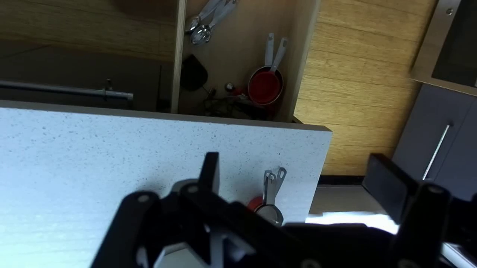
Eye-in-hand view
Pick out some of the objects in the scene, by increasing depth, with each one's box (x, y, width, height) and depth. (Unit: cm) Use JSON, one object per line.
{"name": "metal measuring spoon", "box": [190, 0, 46, 46], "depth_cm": 57.3}
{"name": "open wooden drawer", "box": [171, 0, 148, 122], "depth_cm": 60.7}
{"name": "grey cabinet", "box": [435, 102, 42, 98], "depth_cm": 143.4}
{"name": "stainless steel oven", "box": [411, 0, 66, 96], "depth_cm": 146.2}
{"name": "grey cabinet", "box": [392, 84, 83, 97], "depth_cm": 159.1}

